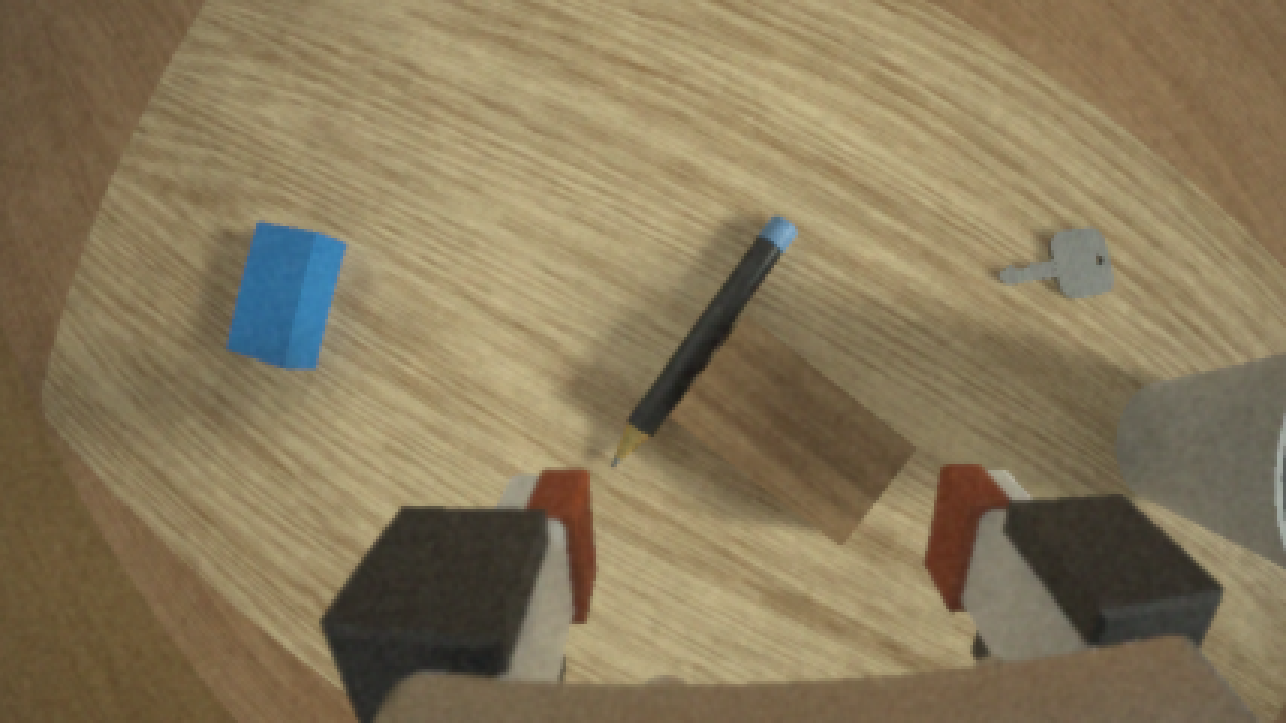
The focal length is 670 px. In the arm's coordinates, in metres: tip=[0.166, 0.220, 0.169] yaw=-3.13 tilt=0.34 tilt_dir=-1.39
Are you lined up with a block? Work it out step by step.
Block: at (793, 432)
Where the gripper would land: (749, 466)
Error right in the image: about 0.014 m
Error up in the image: about 0.011 m
Image right, in the arm's axes = (cos(yaw), sin(yaw)) = (cos(-3.13), sin(-3.13)) = (-1.000, -0.012)
Image up, in the arm's axes = (-sin(yaw), cos(yaw)) = (0.012, -1.000)
Move = error right * image right + error up * image up = 0.014 * (-1.000, -0.012) + 0.011 * (0.012, -1.000) = (-0.014, -0.011) m
Target = tip + move = (0.166, 0.220) + (-0.014, -0.011) = (0.152, 0.209) m
Length of the move = sqrt((-0.014)^2 + (-0.011)^2) = 0.018 m
Lined up (within 0.02 m)? 0.018 < 0.02, so yes
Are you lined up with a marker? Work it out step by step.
Marker: at (706, 335)
Where the gripper would land: (749, 466)
Error right in the image: about -0.014 m
Error up in the image: about 0.043 m
Image right, in the arm's axes = (cos(yaw), sin(yaw)) = (cos(-3.13), sin(-3.13)) = (-1.000, -0.012)
Image up, in the arm's axes = (-sin(yaw), cos(yaw)) = (0.012, -1.000)
Move = error right * image right + error up * image up = -0.014 * (-1.000, -0.012) + 0.043 * (0.012, -1.000) = (0.015, -0.043) m
Target = tip + move = (0.166, 0.220) + (0.015, -0.043) = (0.181, 0.177) m
Length of the move = sqrt(0.015^2 + (-0.043)^2) = 0.046 m
Lined up (within 0.02 m)? 0.046 >= 0.02, so no
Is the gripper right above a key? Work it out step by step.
Key: at (1070, 266)
Where the gripper would land: (749, 466)
Error right in the image: about 0.127 m
Error up in the image: about 0.074 m
Image right, in the arm's axes = (cos(yaw), sin(yaw)) = (cos(-3.13), sin(-3.13)) = (-1.000, -0.012)
Image up, in the arm's axes = (-sin(yaw), cos(yaw)) = (0.012, -1.000)
Move = error right * image right + error up * image up = 0.127 * (-1.000, -0.012) + 0.074 * (0.012, -1.000) = (-0.126, -0.076) m
Target = tip + move = (0.166, 0.220) + (-0.126, -0.076) = (0.040, 0.144) m
Length of the move = sqrt((-0.126)^2 + (-0.076)^2) = 0.147 m
Lined up (within 0.02 m)? 0.147 >= 0.02, so no
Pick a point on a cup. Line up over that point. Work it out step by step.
Cup: at (1239, 447)
Where the gripper would land: (749, 466)
Error right in the image: about 0.142 m
Error up in the image: about 0.009 m
Image right, in the arm's axes = (cos(yaw), sin(yaw)) = (cos(-3.13), sin(-3.13)) = (-1.000, -0.012)
Image up, in the arm's axes = (-sin(yaw), cos(yaw)) = (0.012, -1.000)
Move = error right * image right + error up * image up = 0.142 * (-1.000, -0.012) + 0.009 * (0.012, -1.000) = (-0.142, -0.011) m
Target = tip + move = (0.166, 0.220) + (-0.142, -0.011) = (0.024, 0.209) m
Length of the move = sqrt((-0.142)^2 + (-0.011)^2) = 0.142 m
Already lined up (within 0.02 m)? 0.142 >= 0.02, so no
